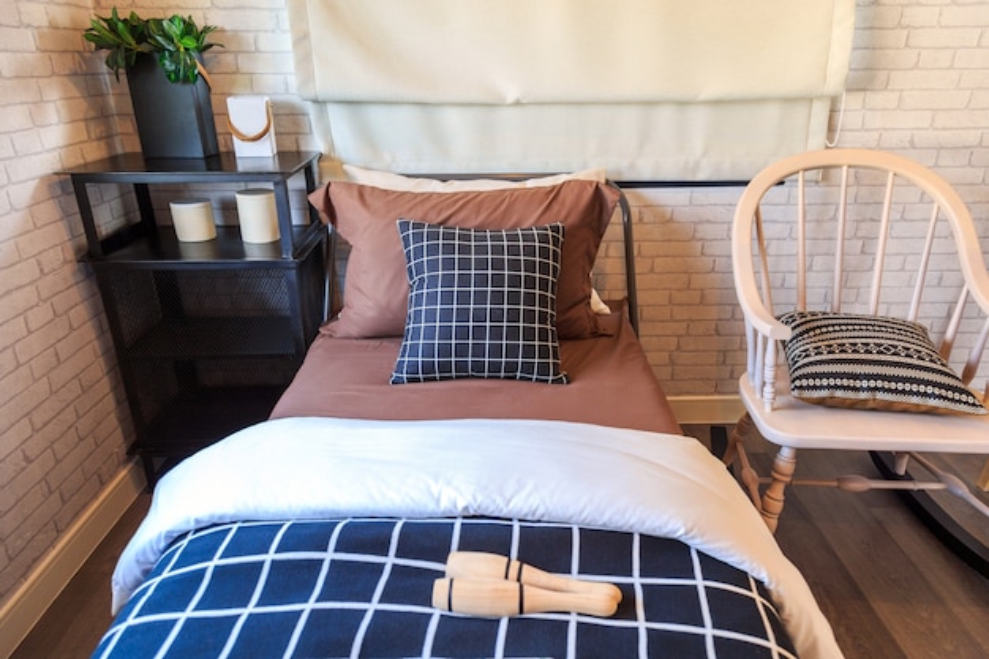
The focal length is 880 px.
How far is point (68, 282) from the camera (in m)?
2.108
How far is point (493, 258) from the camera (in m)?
1.905
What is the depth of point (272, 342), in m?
2.277
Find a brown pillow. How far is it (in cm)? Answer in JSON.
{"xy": [458, 209], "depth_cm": 206.6}
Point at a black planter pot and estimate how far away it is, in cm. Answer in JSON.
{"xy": [171, 112], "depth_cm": 216.7}
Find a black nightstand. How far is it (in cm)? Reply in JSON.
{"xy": [204, 304], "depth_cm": 245.5}
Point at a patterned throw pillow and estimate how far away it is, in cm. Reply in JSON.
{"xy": [871, 365], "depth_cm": 184.1}
